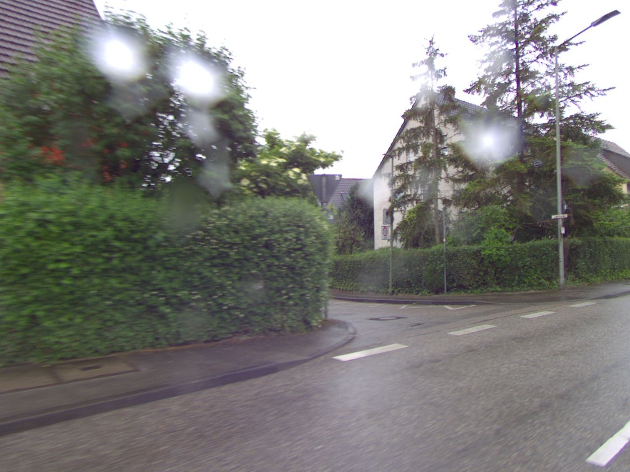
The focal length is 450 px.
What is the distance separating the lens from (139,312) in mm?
5997

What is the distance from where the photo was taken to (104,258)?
5607mm

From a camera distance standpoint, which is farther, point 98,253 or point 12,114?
point 12,114

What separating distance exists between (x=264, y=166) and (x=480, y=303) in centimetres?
815

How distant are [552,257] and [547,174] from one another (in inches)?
188

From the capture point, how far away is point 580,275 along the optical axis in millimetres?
17740

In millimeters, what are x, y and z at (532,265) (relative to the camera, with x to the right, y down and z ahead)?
(7508, 984, 15984)

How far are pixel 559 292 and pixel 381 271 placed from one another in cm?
798

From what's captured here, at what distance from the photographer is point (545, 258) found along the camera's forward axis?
52.4 ft

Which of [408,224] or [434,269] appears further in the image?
[408,224]

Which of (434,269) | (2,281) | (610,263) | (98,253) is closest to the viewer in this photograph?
(2,281)

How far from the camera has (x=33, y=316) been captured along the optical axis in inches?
202

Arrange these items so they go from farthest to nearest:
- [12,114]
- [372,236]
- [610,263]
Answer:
[372,236] > [610,263] > [12,114]

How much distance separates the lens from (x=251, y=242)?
23.4 ft

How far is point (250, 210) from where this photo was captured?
23.8 feet

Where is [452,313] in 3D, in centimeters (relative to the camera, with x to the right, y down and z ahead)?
(349, 188, 1161)

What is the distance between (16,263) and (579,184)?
19.1m

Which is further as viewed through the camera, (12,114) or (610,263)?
(610,263)

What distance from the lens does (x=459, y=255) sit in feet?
54.9

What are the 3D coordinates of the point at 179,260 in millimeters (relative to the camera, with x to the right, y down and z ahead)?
(-1914, 333, 6305)

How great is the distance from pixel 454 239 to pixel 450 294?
2450mm

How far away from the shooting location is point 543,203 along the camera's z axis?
1855cm

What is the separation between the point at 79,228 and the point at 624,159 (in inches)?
1745
